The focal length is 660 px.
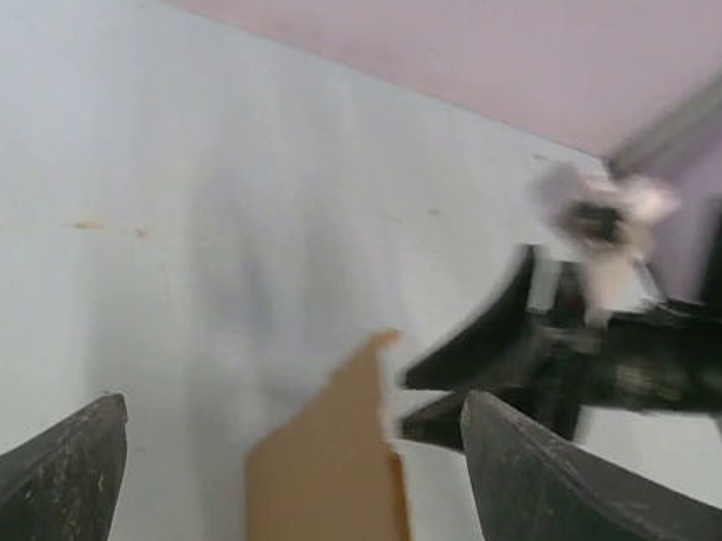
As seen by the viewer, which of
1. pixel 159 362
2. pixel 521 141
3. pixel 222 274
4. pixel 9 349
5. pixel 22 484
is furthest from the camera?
pixel 521 141

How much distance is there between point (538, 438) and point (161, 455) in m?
0.342

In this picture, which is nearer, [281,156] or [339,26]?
[281,156]

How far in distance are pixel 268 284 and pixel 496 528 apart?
16.20 inches

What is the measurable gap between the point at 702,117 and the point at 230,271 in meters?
0.728

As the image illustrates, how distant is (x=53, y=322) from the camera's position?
16.03 inches

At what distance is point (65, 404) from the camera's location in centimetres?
38.6

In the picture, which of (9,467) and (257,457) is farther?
(257,457)

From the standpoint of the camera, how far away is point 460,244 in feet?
2.252

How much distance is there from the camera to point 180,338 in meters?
0.453

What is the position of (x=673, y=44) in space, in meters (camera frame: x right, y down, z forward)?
(0.374, -0.270, 0.843)

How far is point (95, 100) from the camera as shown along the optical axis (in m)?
0.515

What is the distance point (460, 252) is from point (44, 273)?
1.324 ft

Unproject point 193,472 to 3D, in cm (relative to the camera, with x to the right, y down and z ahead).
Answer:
(-10.8, 13.0, 41.1)

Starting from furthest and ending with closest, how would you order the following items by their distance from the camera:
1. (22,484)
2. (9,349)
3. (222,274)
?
(222,274), (9,349), (22,484)

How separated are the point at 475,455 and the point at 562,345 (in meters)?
0.208

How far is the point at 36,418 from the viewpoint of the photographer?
0.372 meters

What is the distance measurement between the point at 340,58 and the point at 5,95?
371 millimetres

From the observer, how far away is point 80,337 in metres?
0.413

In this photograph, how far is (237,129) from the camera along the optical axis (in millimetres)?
588

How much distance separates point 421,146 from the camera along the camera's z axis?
0.733 m

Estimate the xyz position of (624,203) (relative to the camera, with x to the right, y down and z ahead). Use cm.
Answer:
(12.4, -3.1, 32.6)

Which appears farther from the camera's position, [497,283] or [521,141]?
[521,141]
